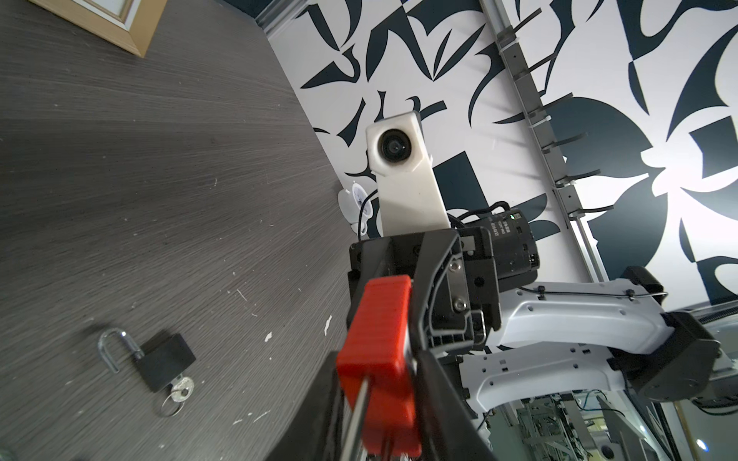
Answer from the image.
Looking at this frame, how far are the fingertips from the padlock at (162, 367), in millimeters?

213

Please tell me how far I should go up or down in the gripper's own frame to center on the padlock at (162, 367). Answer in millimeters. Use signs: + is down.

103

